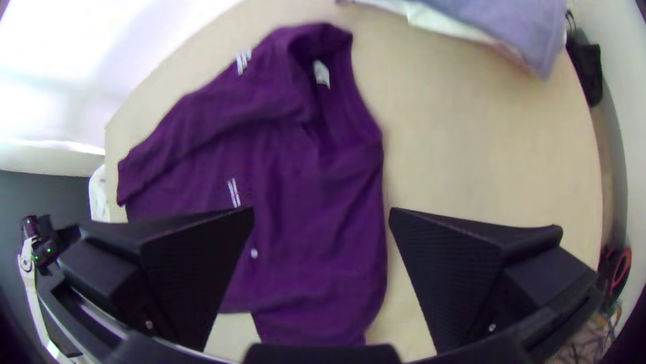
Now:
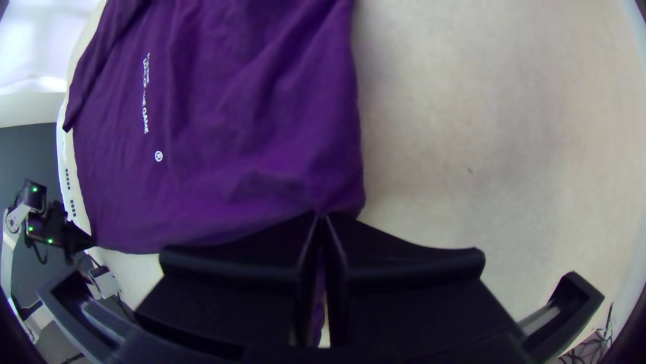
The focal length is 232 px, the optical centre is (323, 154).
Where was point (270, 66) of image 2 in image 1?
[339, 215]
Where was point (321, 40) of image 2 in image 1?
[365, 204]
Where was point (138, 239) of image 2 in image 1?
[234, 302]
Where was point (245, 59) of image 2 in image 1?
[322, 208]
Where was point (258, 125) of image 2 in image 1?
[334, 243]
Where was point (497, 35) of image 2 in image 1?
[456, 182]
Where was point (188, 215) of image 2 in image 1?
[288, 287]
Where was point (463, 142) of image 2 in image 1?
hidden
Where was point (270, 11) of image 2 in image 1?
[333, 180]
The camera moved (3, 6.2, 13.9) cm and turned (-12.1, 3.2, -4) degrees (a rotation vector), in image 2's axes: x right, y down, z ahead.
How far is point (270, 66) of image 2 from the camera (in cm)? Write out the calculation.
In image 1: (339, 215)
Lens distortion: too large to triangulate
Depth ~ 11.8 cm
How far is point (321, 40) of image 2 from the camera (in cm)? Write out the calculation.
In image 1: (365, 204)
Lens distortion: too large to triangulate
Depth ~ 10.8 cm
